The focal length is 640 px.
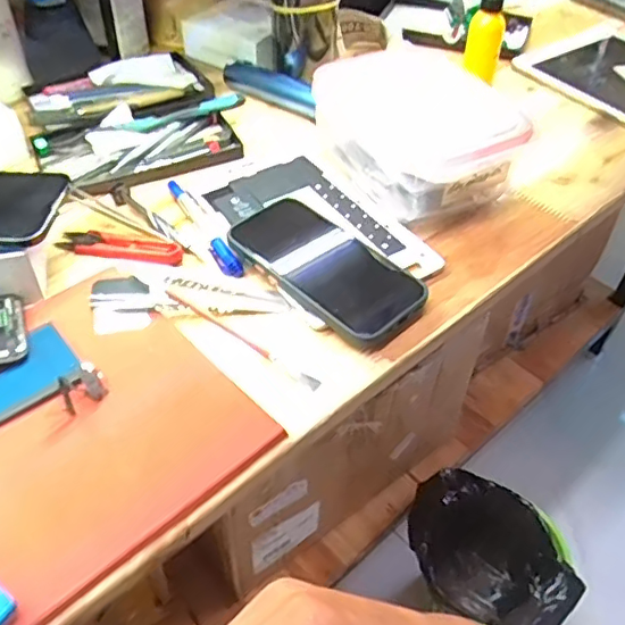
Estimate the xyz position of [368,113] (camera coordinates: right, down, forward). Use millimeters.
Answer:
(47, -166, 527)

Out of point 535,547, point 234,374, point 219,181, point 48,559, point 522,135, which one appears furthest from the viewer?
point 535,547

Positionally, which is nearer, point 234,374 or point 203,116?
point 234,374

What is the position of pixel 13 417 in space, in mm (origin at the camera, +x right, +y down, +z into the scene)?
(-178, 62, 377)

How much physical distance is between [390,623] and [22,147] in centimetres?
48.3

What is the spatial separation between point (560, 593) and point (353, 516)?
0.967 ft

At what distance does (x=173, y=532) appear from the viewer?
0.341 m

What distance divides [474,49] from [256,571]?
67.6cm

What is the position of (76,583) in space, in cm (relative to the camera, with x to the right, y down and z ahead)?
(-11.8, 13.6, 31.8)

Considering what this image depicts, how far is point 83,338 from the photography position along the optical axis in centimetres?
41.7

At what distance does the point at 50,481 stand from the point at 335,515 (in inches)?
24.54

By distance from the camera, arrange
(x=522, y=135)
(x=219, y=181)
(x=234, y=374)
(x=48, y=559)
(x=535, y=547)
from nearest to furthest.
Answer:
(x=48, y=559) → (x=234, y=374) → (x=522, y=135) → (x=219, y=181) → (x=535, y=547)

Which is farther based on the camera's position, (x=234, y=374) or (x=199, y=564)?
(x=199, y=564)

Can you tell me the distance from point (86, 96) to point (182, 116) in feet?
0.452

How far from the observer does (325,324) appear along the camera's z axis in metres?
0.436

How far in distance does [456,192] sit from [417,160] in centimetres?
4.3

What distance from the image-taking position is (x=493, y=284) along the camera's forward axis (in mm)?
474

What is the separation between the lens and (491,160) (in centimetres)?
49.1

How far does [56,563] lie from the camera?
32.2 cm

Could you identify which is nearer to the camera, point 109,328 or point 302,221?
point 109,328

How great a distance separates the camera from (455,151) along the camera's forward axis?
497mm

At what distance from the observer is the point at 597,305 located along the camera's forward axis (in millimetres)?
1184

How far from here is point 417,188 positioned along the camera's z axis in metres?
0.488
